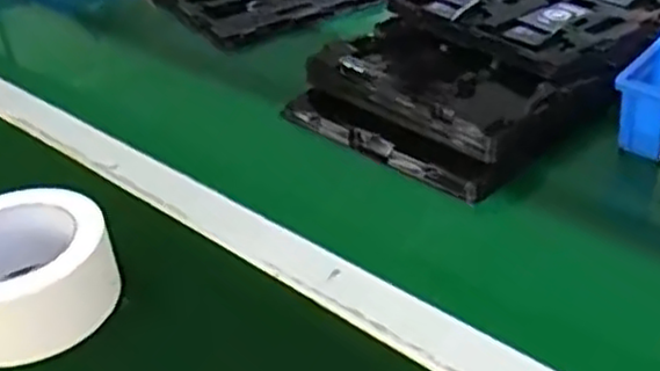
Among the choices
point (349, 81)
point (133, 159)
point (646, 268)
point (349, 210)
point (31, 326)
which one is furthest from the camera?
point (349, 210)

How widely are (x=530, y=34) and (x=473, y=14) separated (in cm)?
6.8

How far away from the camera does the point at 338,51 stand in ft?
2.444

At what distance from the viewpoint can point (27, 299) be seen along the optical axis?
1.568 feet

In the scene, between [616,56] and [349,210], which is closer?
[616,56]

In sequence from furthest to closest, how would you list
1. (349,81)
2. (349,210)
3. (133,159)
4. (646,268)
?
(349,210) > (646,268) > (349,81) > (133,159)

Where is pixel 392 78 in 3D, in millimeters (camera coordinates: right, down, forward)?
(55, -94, 712)

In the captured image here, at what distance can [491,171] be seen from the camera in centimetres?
62.0

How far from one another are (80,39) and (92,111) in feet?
0.721

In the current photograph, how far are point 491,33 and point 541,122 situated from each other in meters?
0.155

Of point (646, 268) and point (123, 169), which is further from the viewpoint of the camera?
point (646, 268)

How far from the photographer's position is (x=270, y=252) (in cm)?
55.3

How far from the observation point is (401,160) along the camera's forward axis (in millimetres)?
654

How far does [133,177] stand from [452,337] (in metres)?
0.300

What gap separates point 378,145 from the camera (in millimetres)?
670

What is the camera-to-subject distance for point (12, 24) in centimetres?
147.5

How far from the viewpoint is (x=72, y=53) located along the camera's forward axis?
5.276ft

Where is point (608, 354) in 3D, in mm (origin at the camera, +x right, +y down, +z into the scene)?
(289, 175, 839)

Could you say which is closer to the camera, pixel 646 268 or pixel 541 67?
pixel 541 67

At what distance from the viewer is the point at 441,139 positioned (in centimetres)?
62.4

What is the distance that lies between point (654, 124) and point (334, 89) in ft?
0.892

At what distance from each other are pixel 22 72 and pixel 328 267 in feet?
4.078

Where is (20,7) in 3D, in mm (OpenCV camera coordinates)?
(-541, -312, 1442)
